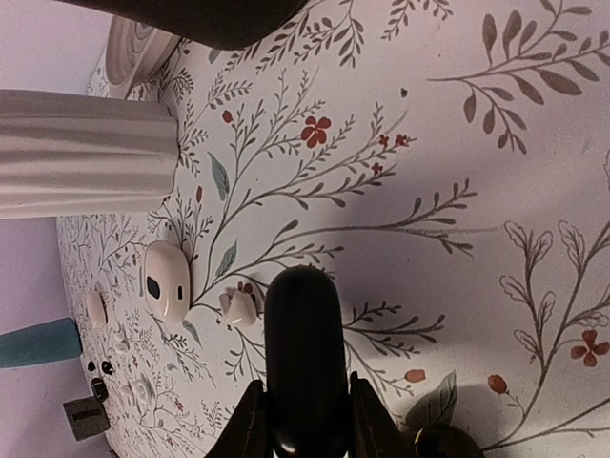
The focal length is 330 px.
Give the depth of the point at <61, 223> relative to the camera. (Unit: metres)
0.631 m.
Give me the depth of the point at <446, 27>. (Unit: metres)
0.090 m.
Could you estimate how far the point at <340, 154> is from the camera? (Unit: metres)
0.122 m.
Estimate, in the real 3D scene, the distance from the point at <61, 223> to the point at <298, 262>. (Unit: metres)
0.766 m.
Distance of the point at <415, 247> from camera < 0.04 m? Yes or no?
No.
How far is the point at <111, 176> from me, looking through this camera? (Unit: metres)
0.171 m.
